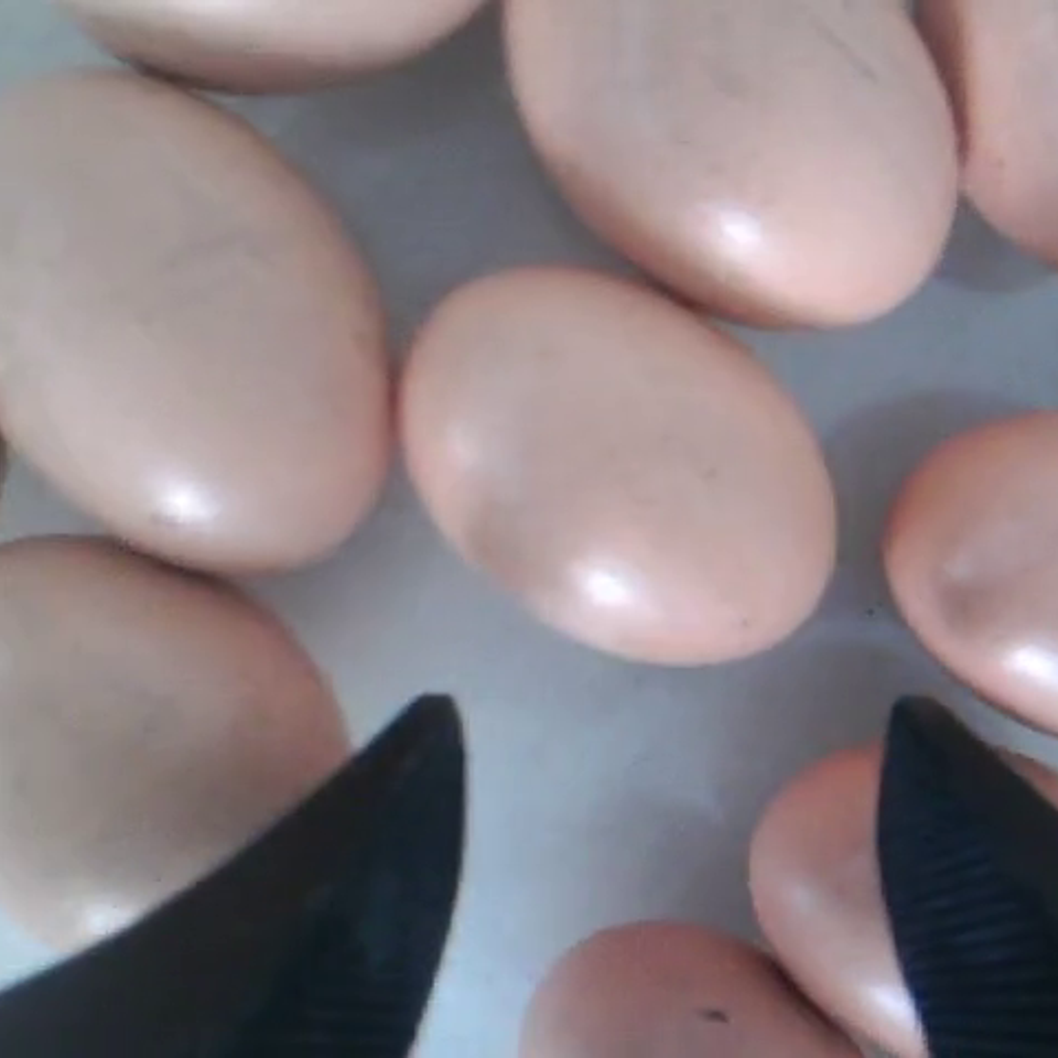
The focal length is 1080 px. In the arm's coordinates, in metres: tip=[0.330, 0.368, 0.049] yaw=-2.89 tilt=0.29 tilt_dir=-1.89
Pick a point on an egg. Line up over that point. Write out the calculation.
Egg: at (620, 463)
Where the gripper would land: (627, 656)
Offset right in the image ≈ -0.008 m
Offset up in the image ≈ 0.034 m
Image right, in the arm's axes = (cos(yaw), sin(yaw)) = (cos(-2.89), sin(-2.89)) = (-0.969, -0.249)
Image up, in the arm's axes = (-sin(yaw), cos(yaw)) = (0.249, -0.969)
Move = offset right * image right + offset up * image up = -0.008 * (-0.969, -0.249) + 0.034 * (0.249, -0.969) = (0.016, -0.031) m
Goal = tip + move = (0.330, 0.368) + (0.016, -0.031) = (0.346, 0.337) m
Length of the move = sqrt(0.016^2 + (-0.031)^2) = 0.035 m
Lined up before moving (within 0.02 m)? 0.035 >= 0.02, so no
